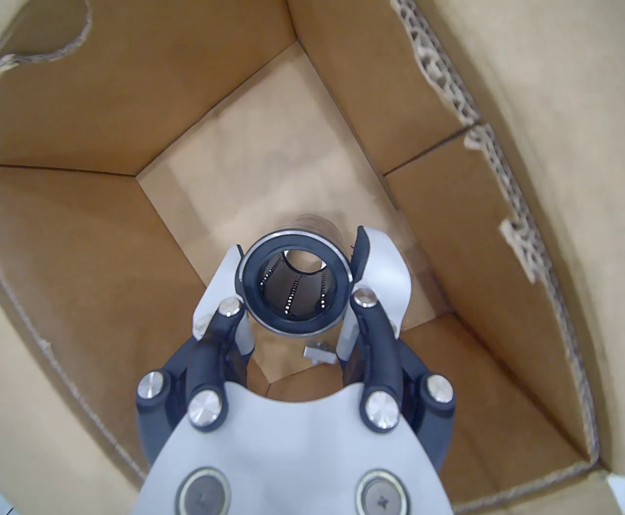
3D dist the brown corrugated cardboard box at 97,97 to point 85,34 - 1.8 inches
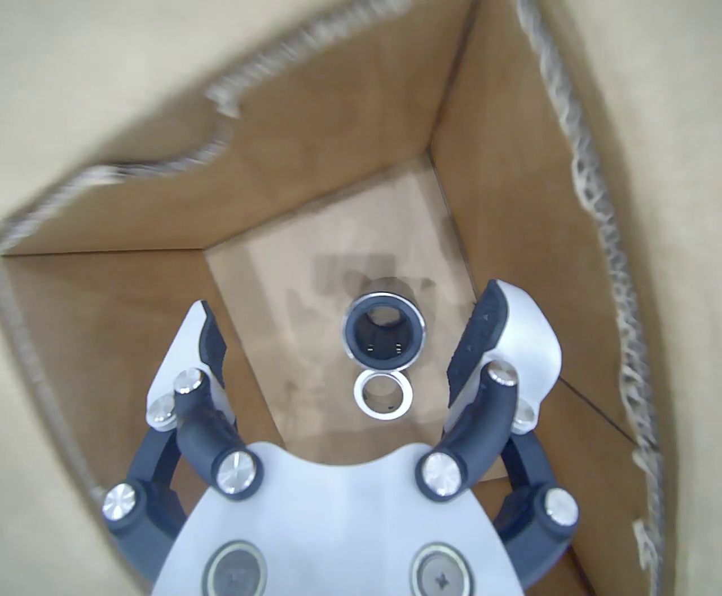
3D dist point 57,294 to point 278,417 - 8.1 inches
